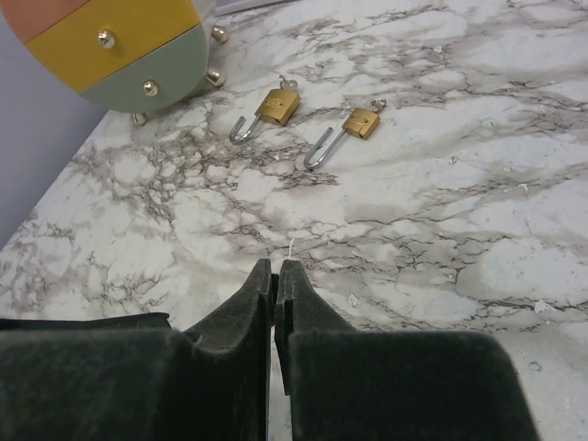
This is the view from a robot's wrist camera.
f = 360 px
pixel x=439, y=84 camera depth (inches) = 13.9
pixel x=187, y=231 camera depth (inches) = 16.0
pixel x=146, y=71 camera depth (inches) = 19.4
pixel x=59, y=277 camera depth (inches) = 18.8
pixel x=176, y=282 camera depth (inches) = 14.7
